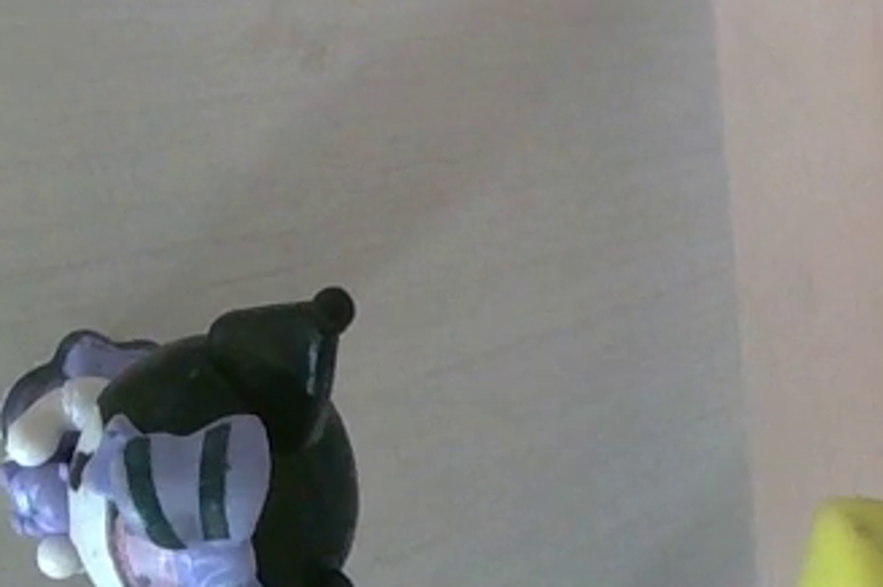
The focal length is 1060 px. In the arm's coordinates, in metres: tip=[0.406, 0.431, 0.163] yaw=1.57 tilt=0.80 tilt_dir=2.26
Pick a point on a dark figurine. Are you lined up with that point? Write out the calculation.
Dark figurine: pixel (181, 475)
Going straight down, the gripper lands at: (270, 497)
Gap right in the image ≈ -0.008 m
Gap up in the image ≈ 0.003 m
Image right, in the arm's axes = (cos(yaw), sin(yaw)) = (cos(1.57), sin(1.57)) = (0.001, 1.000)
Image up, in the arm's axes = (-sin(yaw), cos(yaw)) = (-1.000, 0.001)
Move = gap right · image right + gap up · image up = -0.008 · (0.001, 1.000) + 0.003 · (-1.000, 0.001) = (-0.003, -0.008) m
New position = tip + move = (0.406, 0.431) + (-0.003, -0.008) = (0.403, 0.423) m
Length of the move = √((-0.003)² + (-0.008)²) = 0.009 m
Lined up (within 0.02 m)? 0.009 < 0.02, so yes
